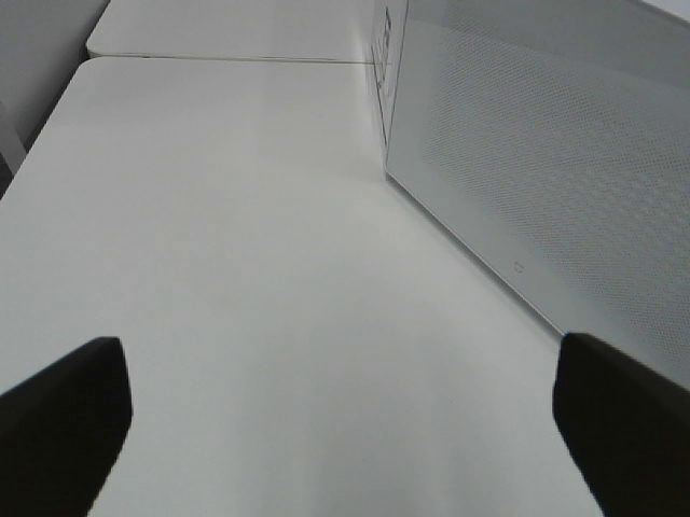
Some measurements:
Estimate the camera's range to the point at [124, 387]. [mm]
roughly 119 mm
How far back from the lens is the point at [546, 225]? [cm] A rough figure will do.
roughly 37 cm
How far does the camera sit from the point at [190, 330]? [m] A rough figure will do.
roughly 0.41 m
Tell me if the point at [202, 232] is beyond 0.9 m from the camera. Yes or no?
no
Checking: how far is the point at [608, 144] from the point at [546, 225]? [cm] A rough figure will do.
roughly 8 cm
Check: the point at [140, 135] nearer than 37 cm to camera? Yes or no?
no
